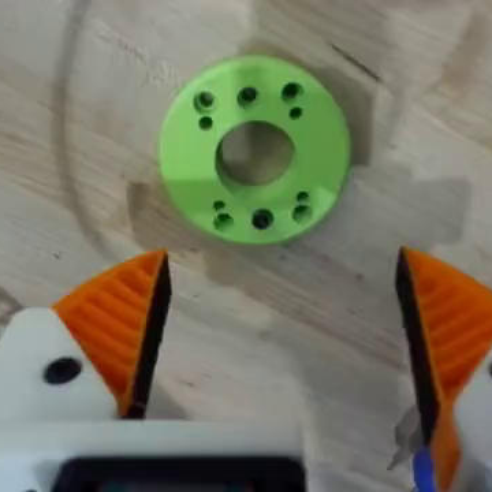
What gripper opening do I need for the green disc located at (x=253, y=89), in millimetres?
85 millimeters
